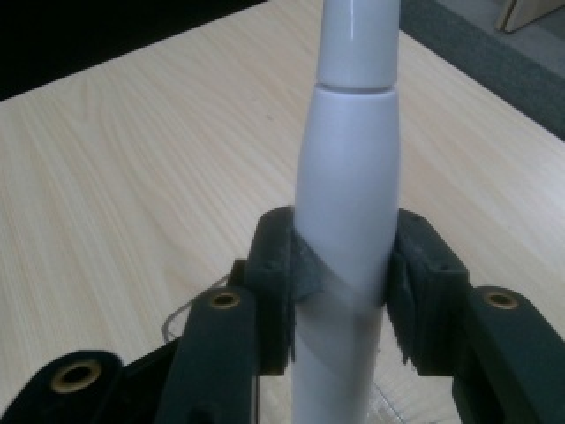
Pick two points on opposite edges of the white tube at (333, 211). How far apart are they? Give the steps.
Physical span ≈ 2.3 cm
Endpoints: (295, 211), (396, 212)
Span in the image = √((396 − 295)² + (212 − 211)²) = 101 px
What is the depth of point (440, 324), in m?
0.075
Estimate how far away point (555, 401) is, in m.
0.048
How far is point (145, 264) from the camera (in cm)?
29.5
